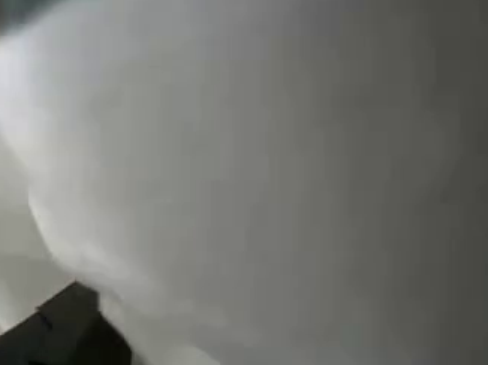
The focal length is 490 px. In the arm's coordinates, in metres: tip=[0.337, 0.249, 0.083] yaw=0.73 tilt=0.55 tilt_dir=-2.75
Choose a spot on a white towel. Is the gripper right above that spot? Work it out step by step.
White towel: at (294, 172)
Going straight down, the gripper lands at: (221, 274)
Gap right in the picture: about 0.016 m
Gap up in the picture: about 0.024 m
Picture right, in the arm's axes = (cos(yaw), sin(yaw)) = (cos(0.73), sin(0.73)) = (0.745, 0.667)
Picture up, in the arm's axes = (-sin(yaw), cos(yaw)) = (-0.667, 0.745)
Move = gap right * picture right + gap up * picture up = 0.016 * (0.745, 0.667) + 0.024 * (-0.667, 0.745) = (-0.004, 0.029) m
Goal = tip + move = (0.337, 0.249) + (-0.004, 0.029) = (0.333, 0.278) m
Length of the move = sqrt((-0.004)^2 + 0.029^2) = 0.029 m
Lined up (within 0.02 m)? 0.029 >= 0.02, so no
